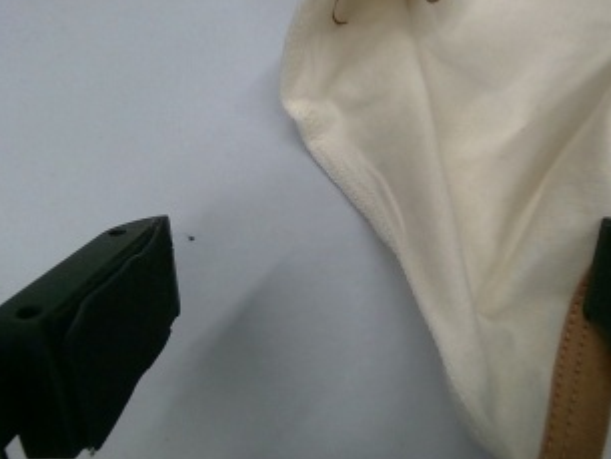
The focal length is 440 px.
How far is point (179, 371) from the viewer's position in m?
0.106

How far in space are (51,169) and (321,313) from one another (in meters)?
0.093

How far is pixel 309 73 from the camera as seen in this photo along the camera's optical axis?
124 mm

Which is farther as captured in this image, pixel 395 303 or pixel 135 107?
pixel 135 107

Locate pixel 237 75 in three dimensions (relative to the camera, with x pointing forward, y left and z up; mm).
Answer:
(141, 21, 49)

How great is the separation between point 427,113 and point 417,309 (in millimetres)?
49

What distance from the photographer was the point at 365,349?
104 millimetres

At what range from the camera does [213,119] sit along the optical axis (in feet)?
0.446

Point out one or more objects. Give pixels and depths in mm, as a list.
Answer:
- tan strap (577, 383): 82 mm

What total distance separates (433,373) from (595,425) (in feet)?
0.110

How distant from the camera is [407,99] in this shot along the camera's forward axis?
0.356 ft

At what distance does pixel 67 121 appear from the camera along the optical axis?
14.3 centimetres

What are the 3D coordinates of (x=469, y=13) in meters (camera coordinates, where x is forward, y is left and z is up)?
(0.125, -0.049, 0.065)

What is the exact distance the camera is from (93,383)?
0.221 feet

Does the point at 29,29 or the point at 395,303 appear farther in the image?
the point at 29,29

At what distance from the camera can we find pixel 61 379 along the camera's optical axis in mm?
63

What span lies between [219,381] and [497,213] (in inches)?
3.06

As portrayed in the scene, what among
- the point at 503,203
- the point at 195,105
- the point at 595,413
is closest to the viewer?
the point at 595,413
